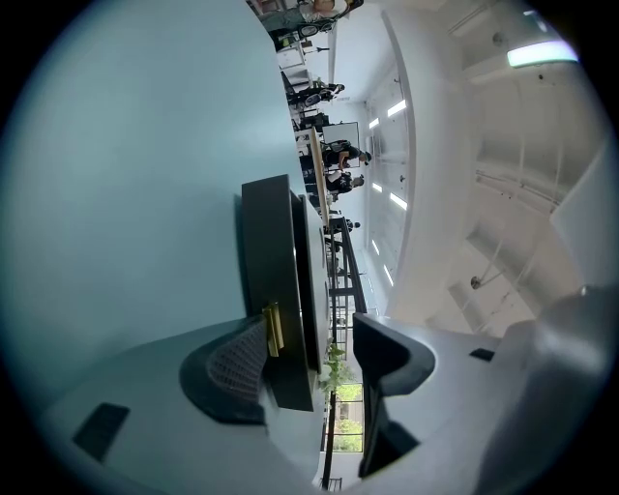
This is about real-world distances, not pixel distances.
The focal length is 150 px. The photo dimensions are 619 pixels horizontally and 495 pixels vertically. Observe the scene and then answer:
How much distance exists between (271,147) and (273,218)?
0.531 feet

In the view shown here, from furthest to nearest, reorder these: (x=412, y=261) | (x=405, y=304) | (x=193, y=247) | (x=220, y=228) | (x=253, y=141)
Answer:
(x=405, y=304), (x=412, y=261), (x=253, y=141), (x=220, y=228), (x=193, y=247)

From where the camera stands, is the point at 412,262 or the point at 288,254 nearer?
the point at 288,254

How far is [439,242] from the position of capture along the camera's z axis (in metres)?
2.259

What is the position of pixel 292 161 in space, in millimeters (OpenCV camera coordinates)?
(-39, -193, 304)

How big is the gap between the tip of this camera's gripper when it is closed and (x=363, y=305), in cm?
100.7

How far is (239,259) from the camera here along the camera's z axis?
3.60 inches

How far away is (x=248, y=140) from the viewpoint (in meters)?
0.130

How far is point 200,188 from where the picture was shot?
7.7 centimetres

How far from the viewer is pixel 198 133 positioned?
69 millimetres

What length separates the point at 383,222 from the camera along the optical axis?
4.873 m

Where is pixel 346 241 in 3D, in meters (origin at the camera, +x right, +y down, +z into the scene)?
(0.452, -0.065, 1.764)

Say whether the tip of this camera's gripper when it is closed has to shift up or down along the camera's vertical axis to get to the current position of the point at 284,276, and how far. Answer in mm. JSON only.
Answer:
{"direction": "up", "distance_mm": 32}

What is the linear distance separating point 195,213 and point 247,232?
3.7 cm

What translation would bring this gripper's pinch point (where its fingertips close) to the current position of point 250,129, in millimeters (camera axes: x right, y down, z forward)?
(-76, -187, 23)

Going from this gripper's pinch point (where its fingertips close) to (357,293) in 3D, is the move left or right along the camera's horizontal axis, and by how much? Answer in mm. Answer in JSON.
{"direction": "right", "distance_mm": 361}

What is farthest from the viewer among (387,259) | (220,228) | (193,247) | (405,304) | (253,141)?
(387,259)

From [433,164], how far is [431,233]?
1198 millimetres

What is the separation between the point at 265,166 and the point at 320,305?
0.199 meters

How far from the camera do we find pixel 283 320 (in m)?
0.102

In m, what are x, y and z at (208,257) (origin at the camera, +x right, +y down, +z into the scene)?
(-0.064, 0.007, 0.082)

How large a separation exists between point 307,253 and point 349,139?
4.025 meters

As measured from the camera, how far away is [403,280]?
9.360 feet

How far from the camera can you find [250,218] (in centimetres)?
10.0

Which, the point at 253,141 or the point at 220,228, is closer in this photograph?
the point at 220,228

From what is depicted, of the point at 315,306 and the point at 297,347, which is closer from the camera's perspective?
the point at 297,347

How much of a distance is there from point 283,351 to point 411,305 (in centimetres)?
443.9
